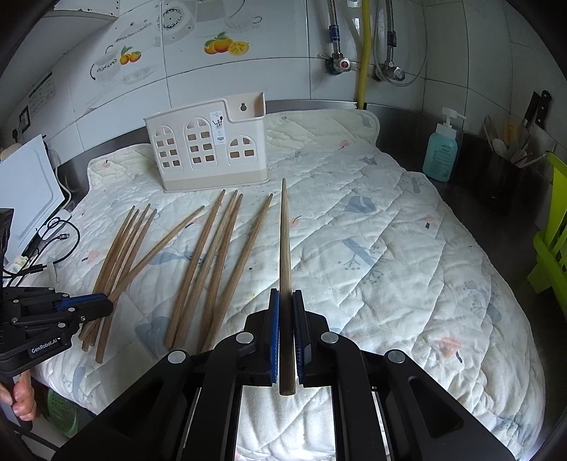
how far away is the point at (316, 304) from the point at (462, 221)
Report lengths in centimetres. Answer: 28.2
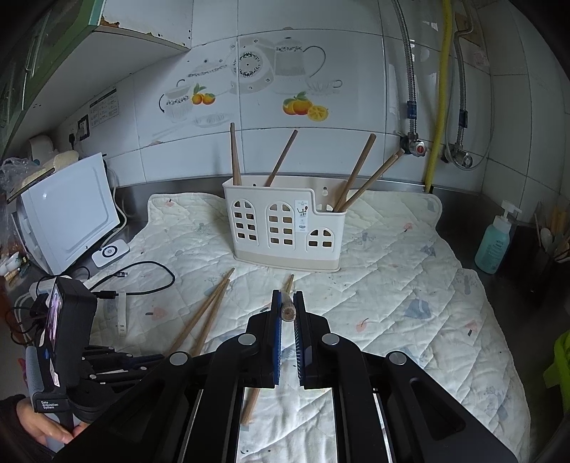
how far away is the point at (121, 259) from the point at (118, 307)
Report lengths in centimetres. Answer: 16.4
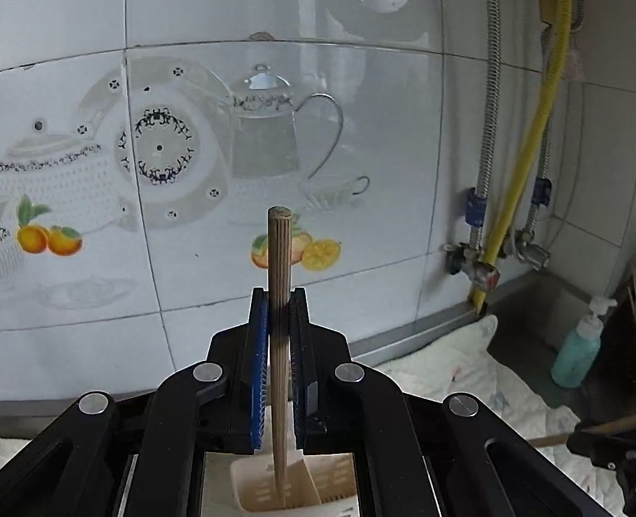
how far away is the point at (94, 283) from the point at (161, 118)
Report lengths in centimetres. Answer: 16.8
